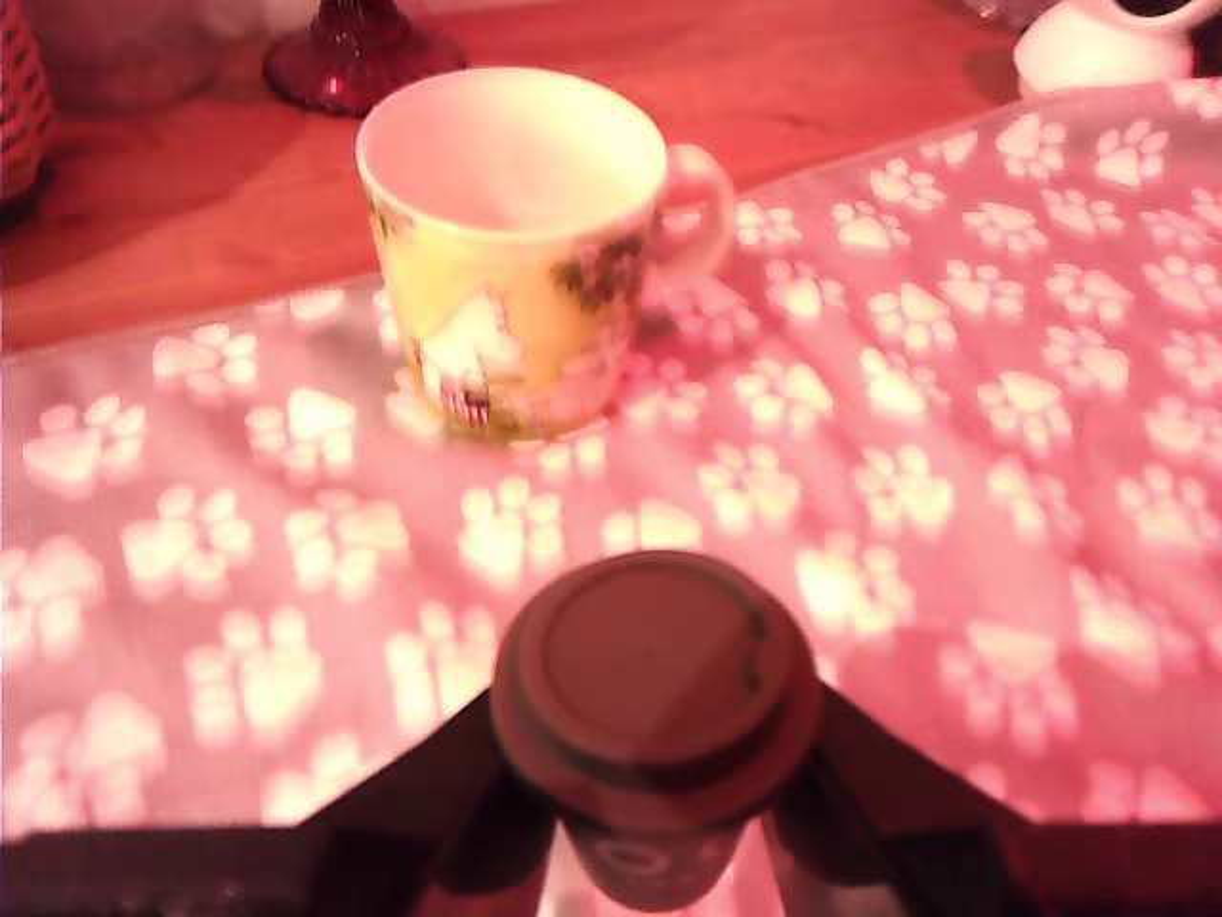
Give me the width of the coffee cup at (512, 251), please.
About 10.7 centimeters
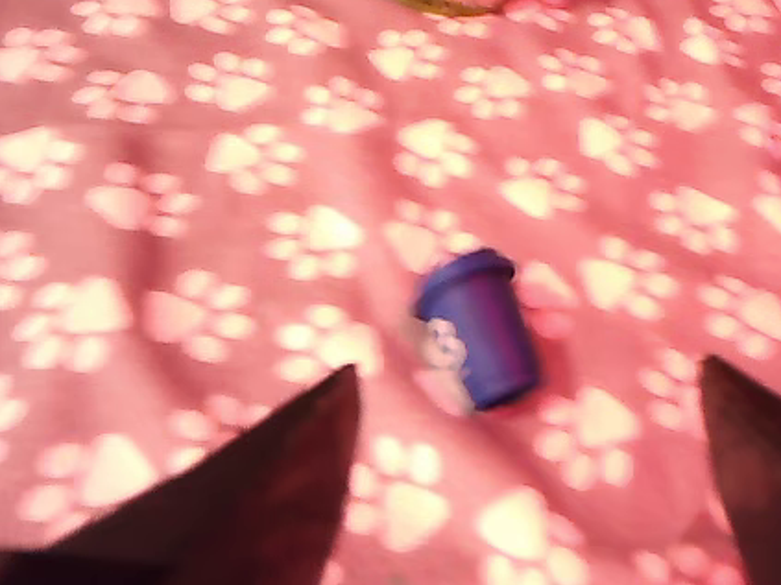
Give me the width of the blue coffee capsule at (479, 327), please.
About 2.9 centimeters
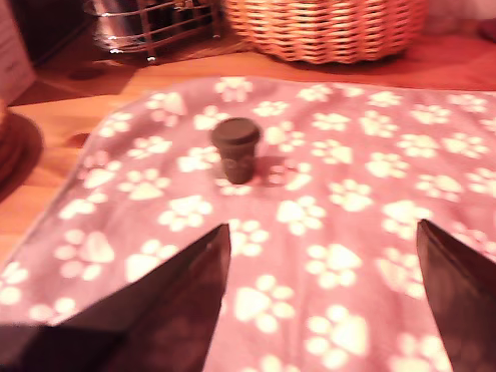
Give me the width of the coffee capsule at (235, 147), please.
About 2.7 centimeters
